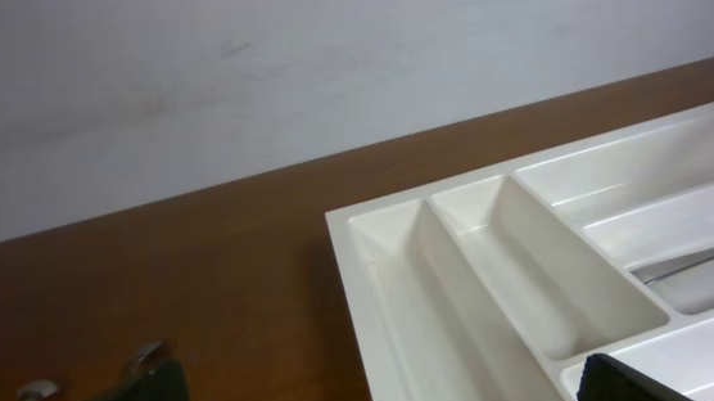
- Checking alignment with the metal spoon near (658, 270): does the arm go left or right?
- Right.
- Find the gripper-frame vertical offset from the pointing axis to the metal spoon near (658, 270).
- 94 millimeters down.
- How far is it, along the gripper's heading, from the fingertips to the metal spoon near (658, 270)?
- 201 millimeters.
